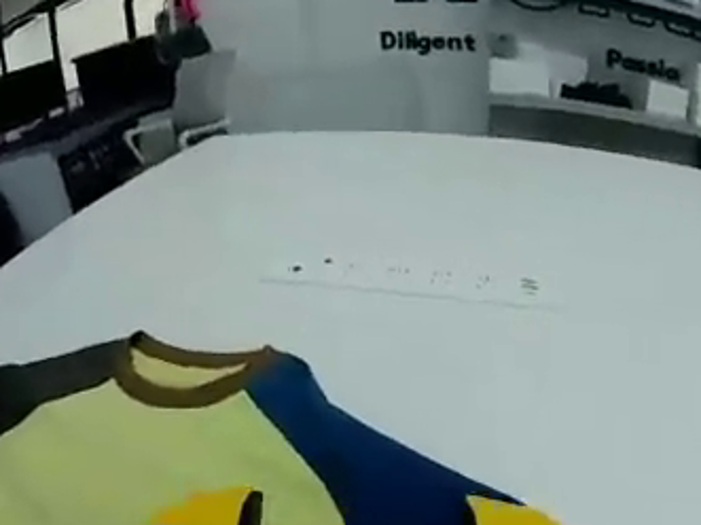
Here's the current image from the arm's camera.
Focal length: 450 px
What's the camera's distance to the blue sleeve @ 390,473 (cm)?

21.2 cm

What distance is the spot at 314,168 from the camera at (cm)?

74.7 cm

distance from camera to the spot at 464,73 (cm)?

226.9 cm

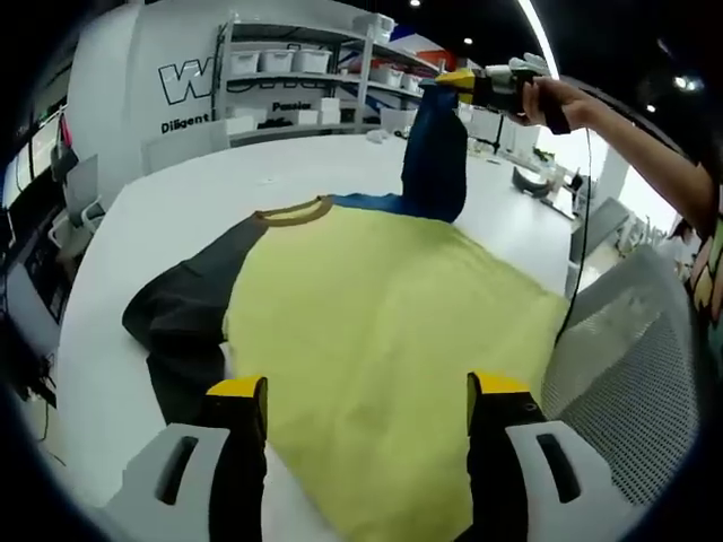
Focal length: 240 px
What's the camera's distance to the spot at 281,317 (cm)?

20.0 cm

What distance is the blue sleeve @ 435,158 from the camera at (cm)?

29.9 cm

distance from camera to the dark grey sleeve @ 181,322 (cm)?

14.7 cm

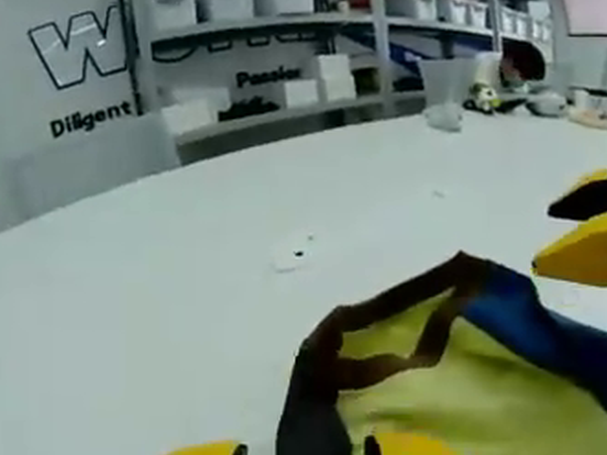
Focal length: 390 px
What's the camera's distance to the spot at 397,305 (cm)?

23.2 cm

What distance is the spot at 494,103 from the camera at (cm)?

118.9 cm

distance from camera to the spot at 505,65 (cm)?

170.4 cm

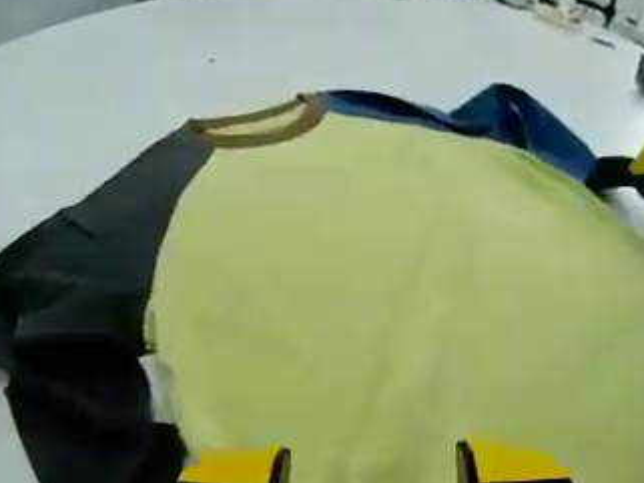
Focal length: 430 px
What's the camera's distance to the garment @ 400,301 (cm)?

23.0 cm

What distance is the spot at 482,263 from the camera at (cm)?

25.7 cm

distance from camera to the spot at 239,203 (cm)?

28.6 cm

